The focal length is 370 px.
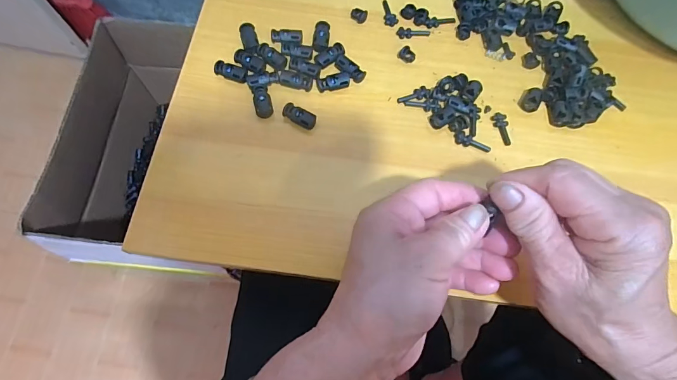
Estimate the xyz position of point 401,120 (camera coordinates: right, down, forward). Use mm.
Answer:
(53, -58, 312)

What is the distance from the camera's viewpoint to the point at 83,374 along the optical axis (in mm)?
680

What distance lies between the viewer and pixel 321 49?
326 mm

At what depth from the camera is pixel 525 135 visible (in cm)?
31.2

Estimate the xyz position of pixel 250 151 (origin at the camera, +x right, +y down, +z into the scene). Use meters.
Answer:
(-0.070, -0.031, 0.298)

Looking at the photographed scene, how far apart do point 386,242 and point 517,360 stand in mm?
285

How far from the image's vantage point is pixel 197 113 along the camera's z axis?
305 mm

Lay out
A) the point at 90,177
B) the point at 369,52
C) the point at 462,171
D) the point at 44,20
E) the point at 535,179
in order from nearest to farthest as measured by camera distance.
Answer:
the point at 535,179 < the point at 462,171 < the point at 369,52 < the point at 90,177 < the point at 44,20

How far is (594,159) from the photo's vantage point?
308 millimetres

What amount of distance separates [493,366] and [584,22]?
0.351 m

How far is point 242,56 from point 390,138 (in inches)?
5.73

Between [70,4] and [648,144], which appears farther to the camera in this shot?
[70,4]

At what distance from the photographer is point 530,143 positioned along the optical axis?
31.0 cm

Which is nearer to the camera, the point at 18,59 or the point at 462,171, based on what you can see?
the point at 462,171

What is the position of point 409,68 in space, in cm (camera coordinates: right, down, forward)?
(6.3, -10.8, 32.9)

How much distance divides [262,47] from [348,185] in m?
0.145

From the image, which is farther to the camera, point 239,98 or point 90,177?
point 90,177

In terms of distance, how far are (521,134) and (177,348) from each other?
717mm

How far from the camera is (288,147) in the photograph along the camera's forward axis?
0.987 feet

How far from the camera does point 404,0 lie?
1.160 feet

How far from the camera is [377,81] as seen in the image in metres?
0.324

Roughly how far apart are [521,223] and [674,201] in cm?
20.3

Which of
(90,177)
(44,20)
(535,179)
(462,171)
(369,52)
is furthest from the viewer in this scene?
(44,20)
